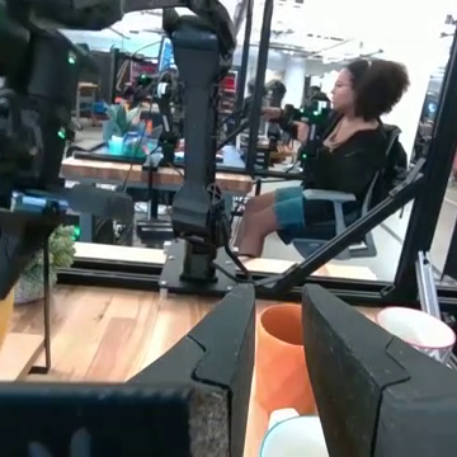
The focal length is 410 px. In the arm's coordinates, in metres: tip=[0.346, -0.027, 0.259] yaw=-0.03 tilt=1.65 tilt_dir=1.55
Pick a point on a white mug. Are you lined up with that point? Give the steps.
White mug: at (409, 323)
Where the gripper would land, going straight down: below the picture
Offset right in the picture ≈ 0.192 m
Offset up in the picture ≈ 0.328 m
Picture right, in the arm's axes = (cos(yaw), sin(yaw)) = (cos(-0.03), sin(-0.03)) = (1.000, -0.030)
Picture up, in the arm's axes = (-sin(yaw), cos(yaw)) = (0.030, 1.000)
Move = offset right * picture right + offset up * picture up = 0.192 * (1.000, -0.030) + 0.328 * (0.030, 1.000) = (0.202, 0.322) m
Target = tip + move = (0.346, -0.027) + (0.202, 0.322) = (0.548, 0.295) m
Length of the move = sqrt(0.202^2 + 0.322^2) = 0.380 m
Lined up (within 0.02 m)? 0.380 >= 0.02, so no
